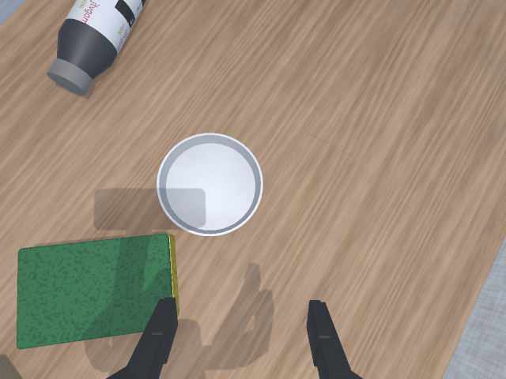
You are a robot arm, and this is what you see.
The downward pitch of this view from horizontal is 78 deg.
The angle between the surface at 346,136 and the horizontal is 0 deg.
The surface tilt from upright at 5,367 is 0 deg.
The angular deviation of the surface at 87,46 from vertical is 51 deg.
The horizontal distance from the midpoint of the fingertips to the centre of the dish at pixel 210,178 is 83 millimeters.
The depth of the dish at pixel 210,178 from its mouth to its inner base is 12 millimeters.
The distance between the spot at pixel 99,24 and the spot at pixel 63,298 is 209 millimeters.
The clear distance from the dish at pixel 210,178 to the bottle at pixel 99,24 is 84 millimeters.
